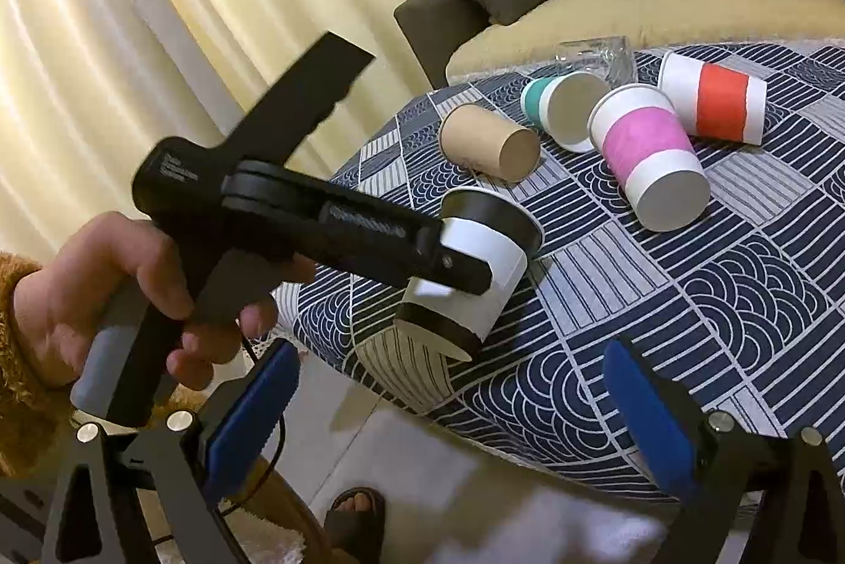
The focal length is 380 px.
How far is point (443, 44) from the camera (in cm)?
102.4
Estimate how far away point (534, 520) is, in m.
0.448
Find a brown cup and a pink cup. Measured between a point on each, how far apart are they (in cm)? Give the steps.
Brown cup: pixel (478, 139), depth: about 34.2 cm
Pink cup: pixel (635, 130), depth: about 22.1 cm
Offset in the image plane: about 9.8 cm
Depth offset = 34.2 - 22.1 = 12.1 cm
Total distance = sqrt(offset in the image plane^2 + depth offset^2) = sqrt(9.8^2 + 12.1^2) = 15.6 cm
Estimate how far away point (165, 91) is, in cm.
69.2
